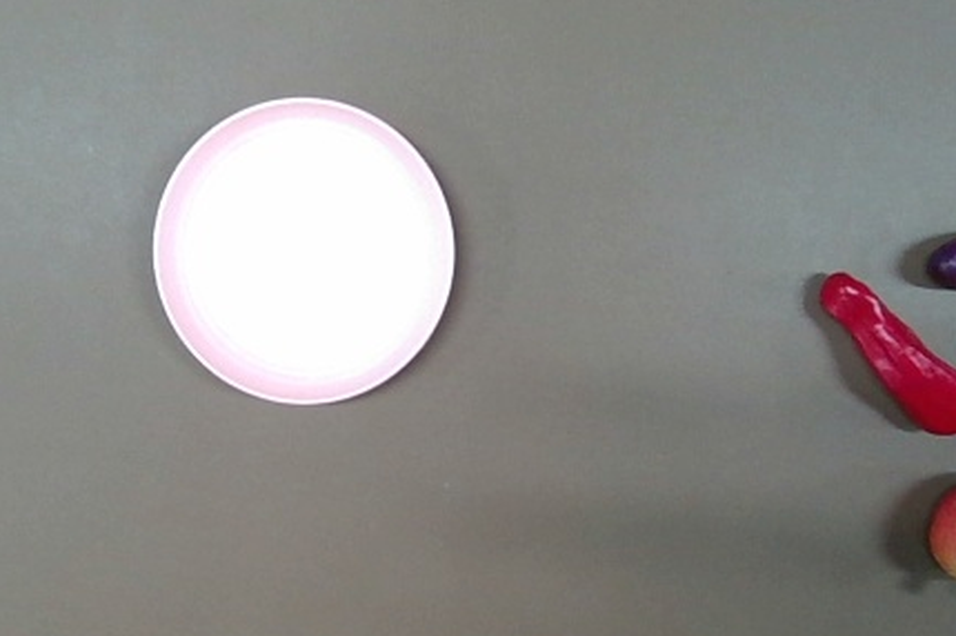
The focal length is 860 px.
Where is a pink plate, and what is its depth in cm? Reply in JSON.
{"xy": [305, 250], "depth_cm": 58.4}
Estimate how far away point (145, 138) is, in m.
0.58
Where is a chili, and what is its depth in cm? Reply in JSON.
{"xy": [905, 350], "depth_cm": 55.1}
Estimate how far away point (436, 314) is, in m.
0.57
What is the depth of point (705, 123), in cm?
56.4
